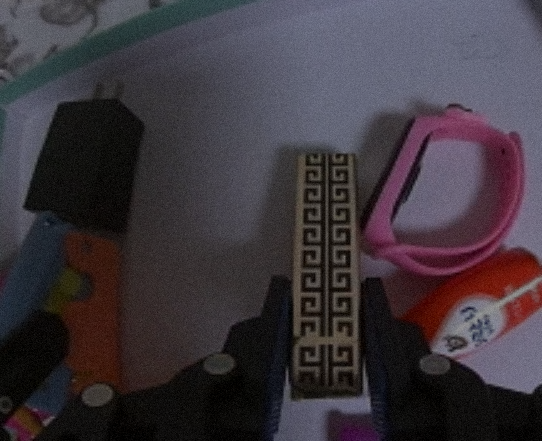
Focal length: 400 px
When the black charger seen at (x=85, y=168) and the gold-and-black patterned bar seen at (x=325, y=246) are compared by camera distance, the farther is the black charger.
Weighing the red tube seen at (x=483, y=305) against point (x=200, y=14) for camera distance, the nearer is the red tube seen at (x=483, y=305).
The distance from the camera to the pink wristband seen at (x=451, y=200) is 14 cm.
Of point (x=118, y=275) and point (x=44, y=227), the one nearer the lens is point (x=44, y=227).
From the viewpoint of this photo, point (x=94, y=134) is 15 cm away.
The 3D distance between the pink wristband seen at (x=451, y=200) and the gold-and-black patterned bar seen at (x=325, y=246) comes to 6 cm.
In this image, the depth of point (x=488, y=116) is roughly 14 cm.
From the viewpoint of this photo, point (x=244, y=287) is 15 cm away.
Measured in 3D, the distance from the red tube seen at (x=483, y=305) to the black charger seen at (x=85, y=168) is 15 cm.
